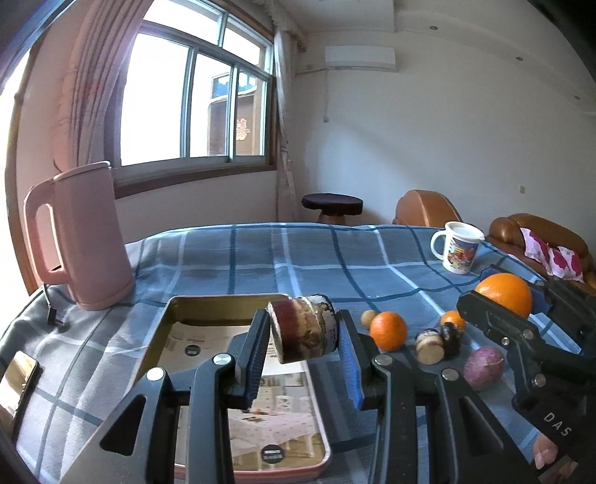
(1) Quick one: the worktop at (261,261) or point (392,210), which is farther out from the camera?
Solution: Point (392,210) is more distant.
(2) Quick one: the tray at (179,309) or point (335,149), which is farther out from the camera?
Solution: Point (335,149) is more distant.
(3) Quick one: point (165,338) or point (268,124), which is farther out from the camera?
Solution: Point (268,124) is more distant.
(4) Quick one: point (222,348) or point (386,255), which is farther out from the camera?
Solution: Point (386,255) is more distant.
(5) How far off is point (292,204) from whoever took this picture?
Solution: About 253.0 cm from the camera.
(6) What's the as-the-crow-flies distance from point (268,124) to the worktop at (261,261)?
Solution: About 220.5 cm apart.
